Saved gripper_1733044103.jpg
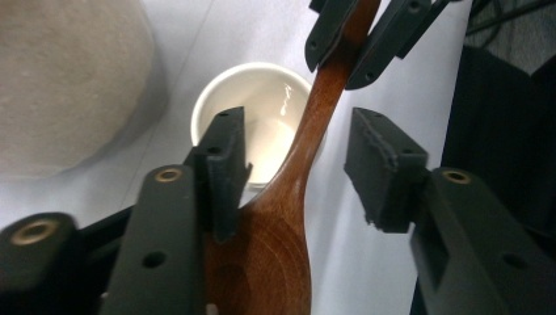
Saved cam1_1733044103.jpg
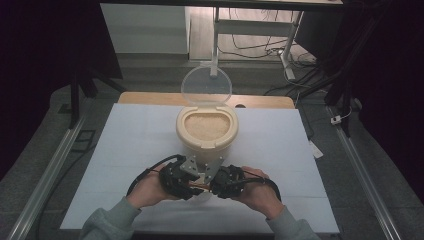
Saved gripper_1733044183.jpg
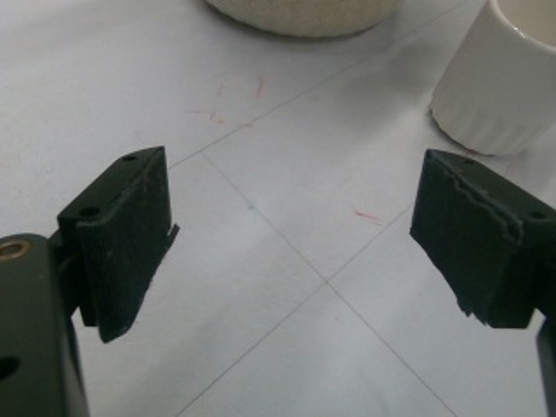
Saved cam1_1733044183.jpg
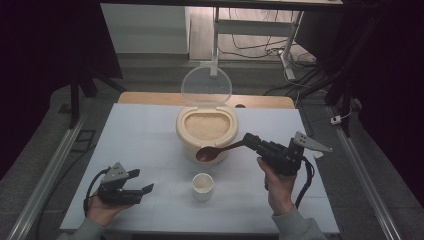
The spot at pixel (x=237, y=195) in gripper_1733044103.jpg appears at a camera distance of 0.09m.
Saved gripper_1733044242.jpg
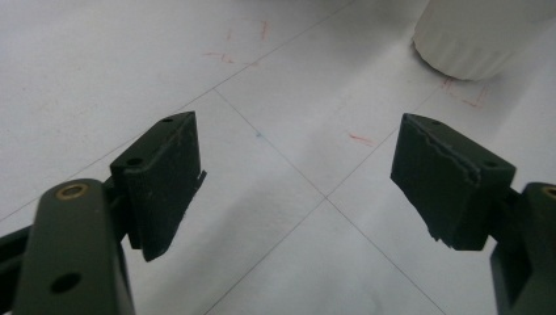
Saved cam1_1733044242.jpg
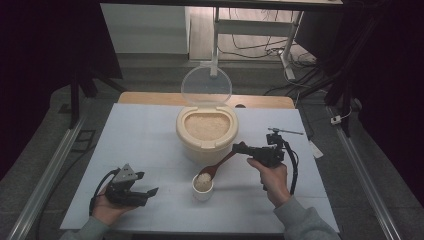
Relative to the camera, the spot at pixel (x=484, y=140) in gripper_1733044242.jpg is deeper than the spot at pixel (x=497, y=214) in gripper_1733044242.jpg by 0.10m.
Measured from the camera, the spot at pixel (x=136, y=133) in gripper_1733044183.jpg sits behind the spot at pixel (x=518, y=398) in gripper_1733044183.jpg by 0.05m.
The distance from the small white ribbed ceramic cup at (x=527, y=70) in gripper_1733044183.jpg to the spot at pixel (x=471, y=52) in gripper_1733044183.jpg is 0.03m.
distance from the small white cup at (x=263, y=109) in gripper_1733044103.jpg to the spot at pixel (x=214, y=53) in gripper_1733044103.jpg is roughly 0.07m
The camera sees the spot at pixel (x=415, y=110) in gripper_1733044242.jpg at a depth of 0.17m.
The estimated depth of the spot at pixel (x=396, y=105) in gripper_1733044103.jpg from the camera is 0.21m.
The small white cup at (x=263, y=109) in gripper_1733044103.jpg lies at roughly 0.19m from the camera.
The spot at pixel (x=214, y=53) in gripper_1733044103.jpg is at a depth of 0.22m.
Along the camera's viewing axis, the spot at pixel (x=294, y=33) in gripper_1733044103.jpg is 0.22m out.
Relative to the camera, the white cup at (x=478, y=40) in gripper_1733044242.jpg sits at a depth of 0.16m.
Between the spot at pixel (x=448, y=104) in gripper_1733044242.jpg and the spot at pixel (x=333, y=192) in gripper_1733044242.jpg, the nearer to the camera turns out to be the spot at pixel (x=333, y=192) in gripper_1733044242.jpg.
